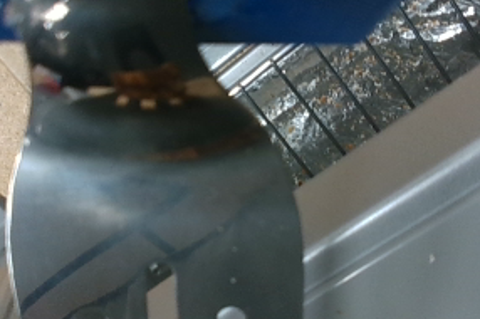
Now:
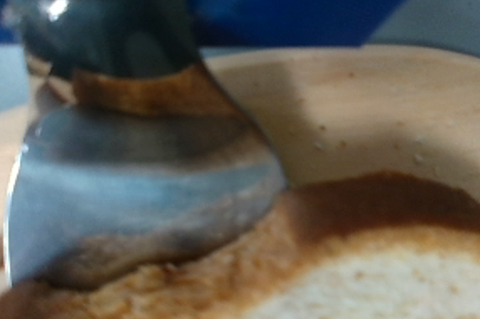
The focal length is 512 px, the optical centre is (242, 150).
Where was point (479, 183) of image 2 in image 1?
out of view
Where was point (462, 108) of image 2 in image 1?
out of view
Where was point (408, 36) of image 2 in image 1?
out of view
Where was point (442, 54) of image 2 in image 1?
out of view
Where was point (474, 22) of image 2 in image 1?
out of view
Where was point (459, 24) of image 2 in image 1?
out of view
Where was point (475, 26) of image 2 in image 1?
out of view
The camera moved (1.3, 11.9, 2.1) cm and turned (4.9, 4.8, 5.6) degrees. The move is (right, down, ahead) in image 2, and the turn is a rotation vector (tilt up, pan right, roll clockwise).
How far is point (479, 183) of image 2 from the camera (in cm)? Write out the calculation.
Same point in image 1: out of view, so can't triangulate
Estimated depth ≈ 11.0 cm
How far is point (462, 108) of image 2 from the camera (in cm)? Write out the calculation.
Same point in image 1: out of view, so can't triangulate
Estimated depth ≈ 10.6 cm
